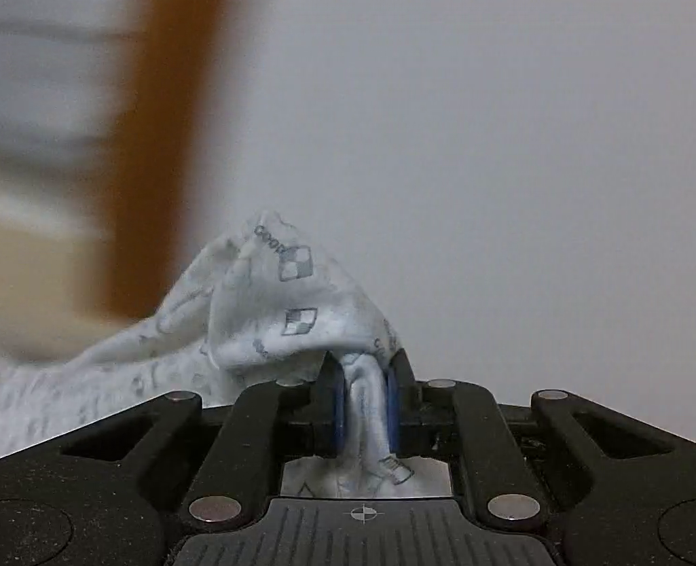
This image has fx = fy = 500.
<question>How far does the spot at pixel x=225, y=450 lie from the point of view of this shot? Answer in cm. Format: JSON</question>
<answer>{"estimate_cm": 7.4}</answer>
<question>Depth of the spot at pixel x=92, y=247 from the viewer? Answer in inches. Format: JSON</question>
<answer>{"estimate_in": 15.9}</answer>
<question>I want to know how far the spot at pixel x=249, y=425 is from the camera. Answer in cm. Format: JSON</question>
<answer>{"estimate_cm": 8.2}</answer>
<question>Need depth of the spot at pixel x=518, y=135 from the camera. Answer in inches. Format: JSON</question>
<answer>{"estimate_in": 12.6}</answer>
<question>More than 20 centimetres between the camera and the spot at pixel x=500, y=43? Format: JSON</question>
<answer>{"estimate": true}</answer>
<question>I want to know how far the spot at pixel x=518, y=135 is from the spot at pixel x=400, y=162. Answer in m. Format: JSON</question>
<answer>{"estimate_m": 0.083}</answer>
